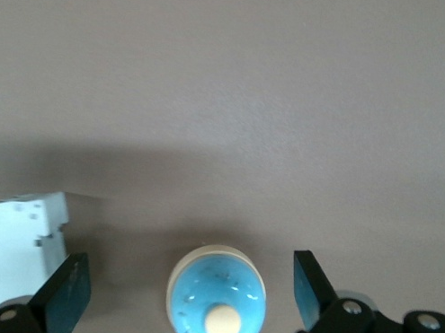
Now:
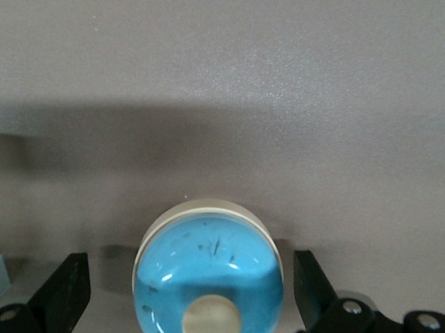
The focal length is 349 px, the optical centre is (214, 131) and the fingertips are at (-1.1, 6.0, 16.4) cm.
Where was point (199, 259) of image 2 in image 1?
[214, 283]
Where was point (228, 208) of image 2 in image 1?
[233, 252]
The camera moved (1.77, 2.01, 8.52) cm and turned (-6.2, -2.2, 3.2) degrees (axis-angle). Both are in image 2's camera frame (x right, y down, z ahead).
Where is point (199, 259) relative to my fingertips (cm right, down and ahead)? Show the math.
Match in image 1: (214, 283)
Lens distortion: small
Corrected for the turn = (214, 283) rotated by (6.2, 2.2, -3.2) degrees = (234, 240)
Disparity in x = 234 - 199 = 35 px
Pixels from centre = 234 - 214 = 20 px
Depth = (focal length × move right - pixels from centre × move ahead) / disparity = (349 × 1.77 - 20 × 8.52) / 35 = (617.73 - 170.4) / 35 = 447.33 / 35 = 12.8 cm
Right of the camera = (x - centre x) × depth / focal length = (199 - 214) × 12.8 / 349 = -0.6 cm
Down from the camera = (y - centre y) × depth / focal length = (259 - 131) × 12.8 / 349 = 4.7 cm
Offset = (right, down, depth) - fingertips = (-0.6, 4.7, 12.8) - (-1.1, 6.0, 16.4) = (0.5, -1.3, -3.6) cm
Between the fingers? maybe
